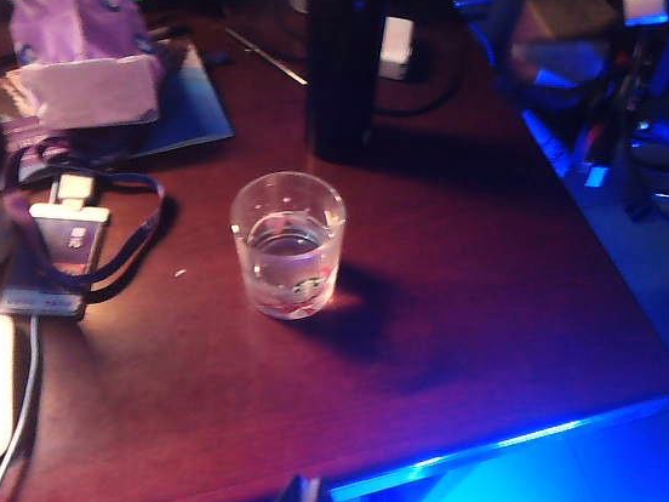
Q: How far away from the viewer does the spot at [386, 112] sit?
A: about 584 millimeters
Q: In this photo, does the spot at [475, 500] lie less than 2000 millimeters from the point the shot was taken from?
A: yes
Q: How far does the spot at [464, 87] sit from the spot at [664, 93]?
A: about 275 millimeters
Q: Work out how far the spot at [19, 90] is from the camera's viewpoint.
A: about 562 millimeters
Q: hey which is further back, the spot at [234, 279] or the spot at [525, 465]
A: the spot at [525, 465]
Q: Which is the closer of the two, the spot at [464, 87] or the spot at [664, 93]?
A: the spot at [664, 93]
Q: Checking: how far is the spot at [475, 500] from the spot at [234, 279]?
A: about 902 millimeters
